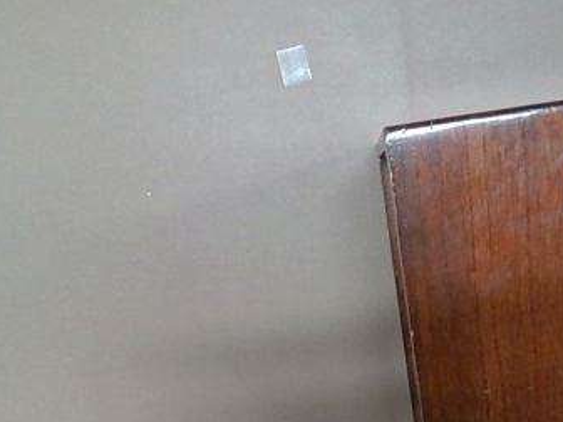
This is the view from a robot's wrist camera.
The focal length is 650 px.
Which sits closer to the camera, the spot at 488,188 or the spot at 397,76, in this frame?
the spot at 488,188
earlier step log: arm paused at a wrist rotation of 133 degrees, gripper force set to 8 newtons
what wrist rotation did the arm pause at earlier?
it paused at a wrist rotation of 133 degrees.
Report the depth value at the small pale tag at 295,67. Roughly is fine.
0.55 m
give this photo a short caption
wooden corner against a plain grey surface
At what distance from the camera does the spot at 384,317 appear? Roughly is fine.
0.55 m
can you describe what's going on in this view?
a mostly bare, grey-looking surface fills the left and middle of the view, with a small pale square patch near the top. on the right is the corner of a glossy reddish-brown wooden object, partly cut off by the edge of the photo.
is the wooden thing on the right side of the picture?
yes, it's over on the right side.
